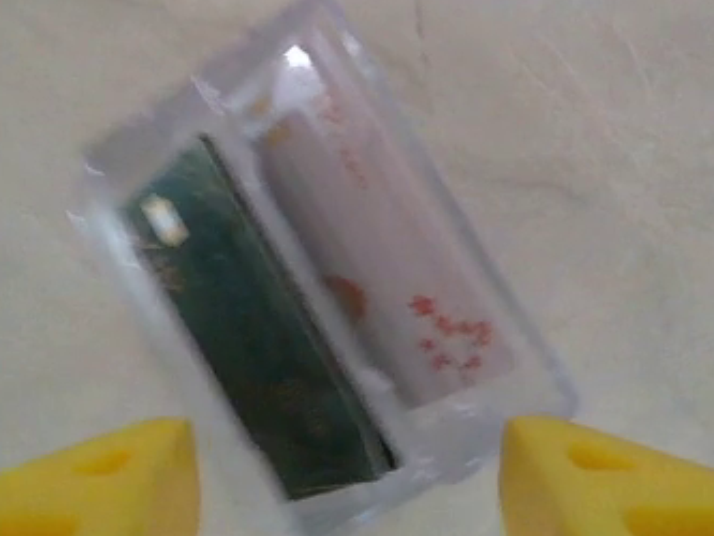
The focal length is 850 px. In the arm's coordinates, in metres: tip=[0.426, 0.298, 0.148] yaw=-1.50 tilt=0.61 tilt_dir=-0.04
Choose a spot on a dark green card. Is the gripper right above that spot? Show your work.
Dark green card: pixel (232, 292)
Spot straight below the gripper: (315, 367)
Gap right in the picture ≈ -0.018 m
Gap up in the picture ≈ 0.016 m
Picture right, in the arm's axes = (cos(yaw), sin(yaw)) = (cos(-1.50), sin(-1.50)) = (0.071, -0.997)
Picture up, in the arm's axes = (-sin(yaw), cos(yaw)) = (0.997, 0.071)
Move = gap right × picture right + gap up × picture up = -0.018 × (0.071, -0.997) + 0.016 × (0.997, 0.071) = (0.015, 0.019) m
Target = tip + move = (0.426, 0.298) + (0.015, 0.019) = (0.441, 0.317) m
Distance to move = √(0.015² + 0.019²) = 0.024 m
Lined up (within 0.02 m)? 0.024 ≥ 0.02, so no
